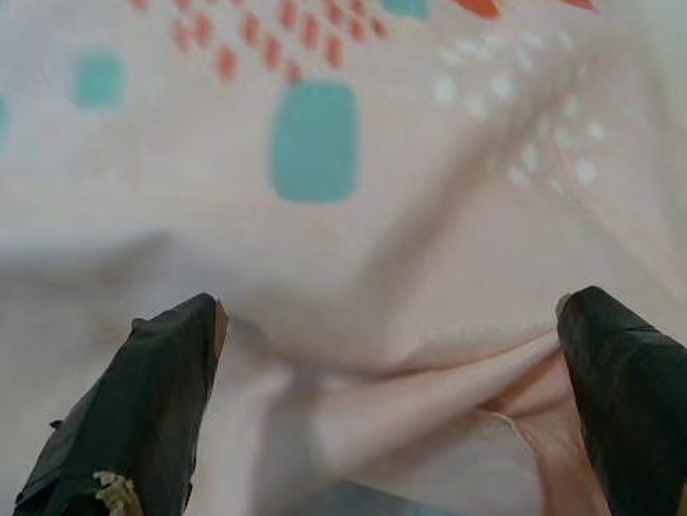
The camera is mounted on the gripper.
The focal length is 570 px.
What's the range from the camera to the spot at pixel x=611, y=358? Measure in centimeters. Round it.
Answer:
roughly 8 cm
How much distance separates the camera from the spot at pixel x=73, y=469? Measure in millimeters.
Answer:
roughly 64 mm
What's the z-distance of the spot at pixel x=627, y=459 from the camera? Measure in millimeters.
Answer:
roughly 80 mm
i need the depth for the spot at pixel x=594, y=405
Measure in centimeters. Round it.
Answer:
roughly 9 cm
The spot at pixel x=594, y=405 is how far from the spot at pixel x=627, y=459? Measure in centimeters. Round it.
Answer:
roughly 1 cm
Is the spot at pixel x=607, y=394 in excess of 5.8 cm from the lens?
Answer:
yes
